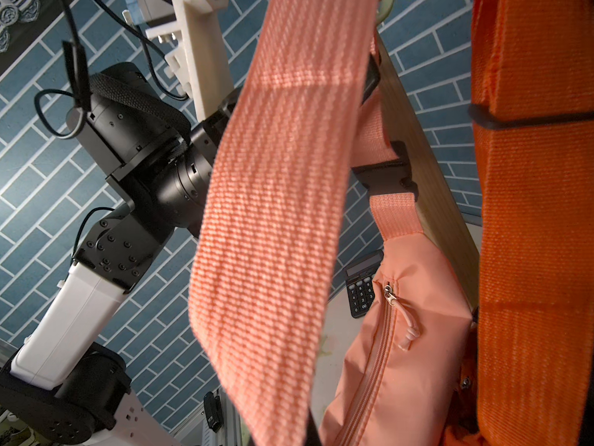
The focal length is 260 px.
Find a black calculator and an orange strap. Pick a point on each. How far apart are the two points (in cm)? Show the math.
Black calculator: pixel (359, 271), depth ≈ 66.1 cm
Orange strap: pixel (536, 66), depth ≈ 9.0 cm
Offset in the image plane ≈ 18.1 cm
Depth offset = 66.1 − 9.0 = 57.1 cm
Distance = √(offset in the image plane² + depth offset²) = √(18.1² + 57.1²) = 59.9 cm
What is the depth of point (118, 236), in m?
0.214
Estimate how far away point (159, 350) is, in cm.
71.4
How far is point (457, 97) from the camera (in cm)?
42.5
